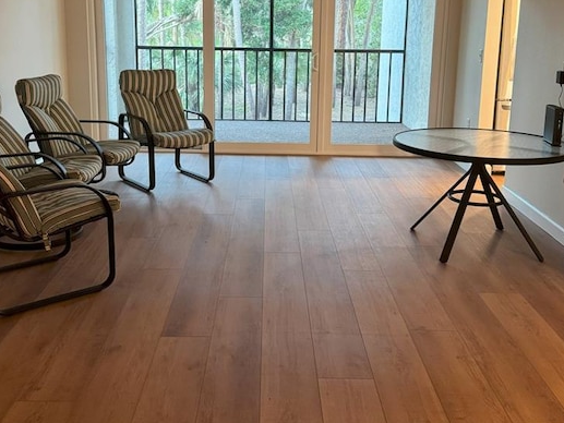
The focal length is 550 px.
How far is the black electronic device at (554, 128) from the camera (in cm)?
333.0
